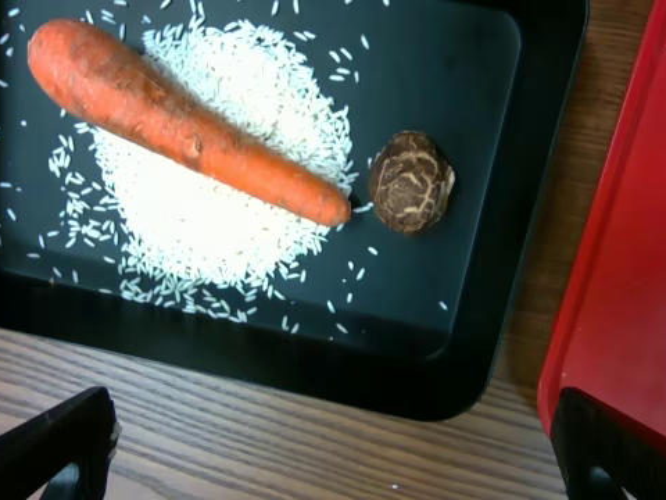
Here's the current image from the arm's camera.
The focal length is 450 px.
Need depth of the point at x=459, y=390 from the camera. Measure in inches.
7.7 inches
Judging from the image, how far is the point at x=301, y=100 from the point at x=444, y=227, in inches?
3.5 inches
What distance is there between the point at x=618, y=27 and the point at x=459, y=390, in inches?
6.7 inches
The point at x=444, y=227: less than 4 inches from camera?
nope
In this picture, how far from the camera is the point at x=618, y=27, in inches?
7.5 inches
From where this photo was taken, how far away is the point at x=568, y=339, in inches?
8.5 inches
Please tell me the depth of the point at x=357, y=214 as seen from the camera. Measure in inches.
8.4 inches
Compared with the point at x=328, y=456, is the point at x=301, y=100 closer to the camera?
yep
